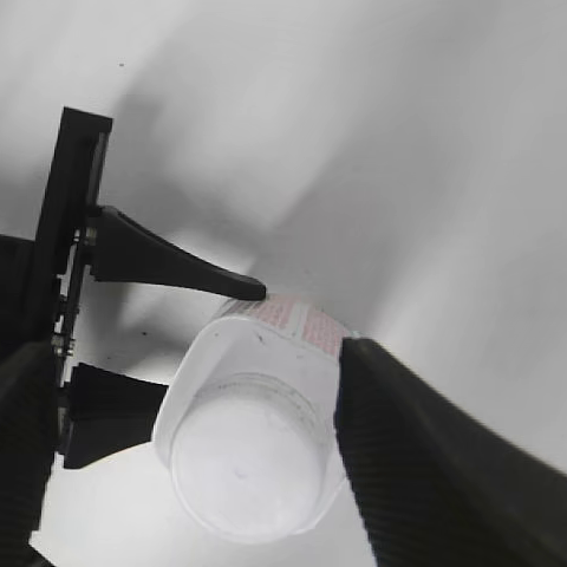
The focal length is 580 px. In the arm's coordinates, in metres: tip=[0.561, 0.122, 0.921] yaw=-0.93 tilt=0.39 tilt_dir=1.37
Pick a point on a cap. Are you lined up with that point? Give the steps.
Cap: pixel (243, 467)
Going straight down, the gripper lands at: (242, 326)
Offset right in the image ≈ 0.006 m
Offset up in the image ≈ -0.027 m
Image right, in the arm's axes = (cos(yaw), sin(yaw)) = (cos(-0.93), sin(-0.93)) = (0.598, -0.802)
Image up, in the arm's axes = (-sin(yaw), cos(yaw)) = (0.802, 0.598)
Move = offset right × image right + offset up × image up = 0.006 × (0.598, -0.802) + (-0.027) × (0.802, 0.598) = (-0.018, -0.021) m
Target = tip + move = (0.561, 0.122) + (-0.018, -0.021) = (0.543, 0.101) m
Distance to move = √((-0.018)² + (-0.021)²) = 0.028 m
Lined up (within 0.02 m)? 0.028 ≥ 0.02, so no
